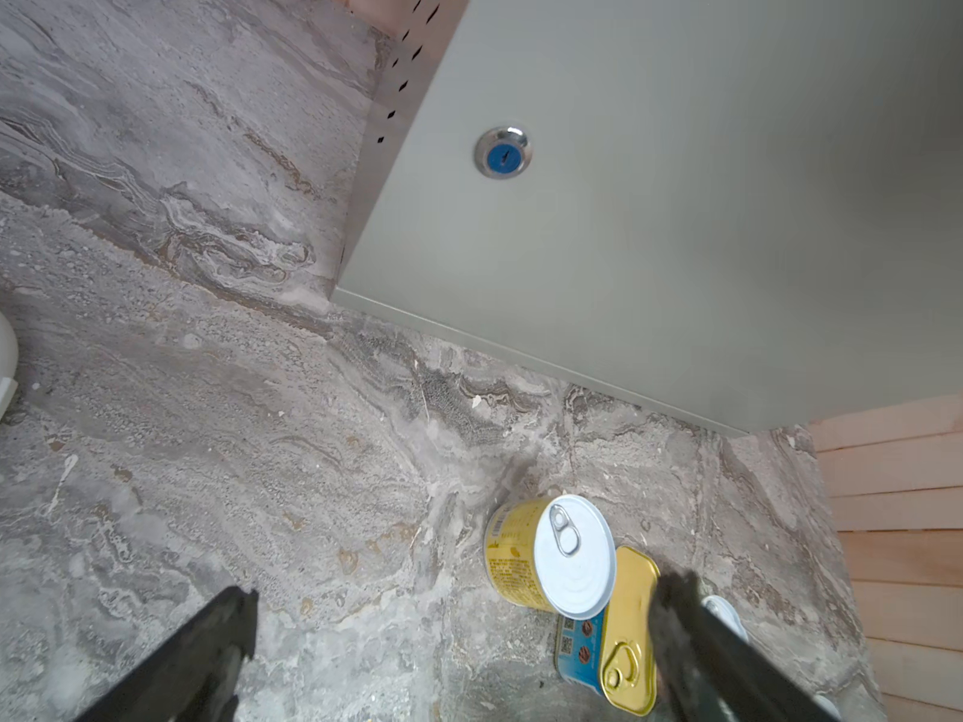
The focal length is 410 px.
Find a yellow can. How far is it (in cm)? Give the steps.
Location: (549, 547)
Endpoints: (485, 557), (615, 557)
Size in pixels = 615 - 485 = 130 px
Real size ~ 9.4 cm
Distance from the camera = focal length * real size / size in pixels = 410 * 9.4 / 130 = 29.6 cm
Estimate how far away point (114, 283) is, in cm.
25.2
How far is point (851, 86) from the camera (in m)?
0.155
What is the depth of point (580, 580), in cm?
27.8
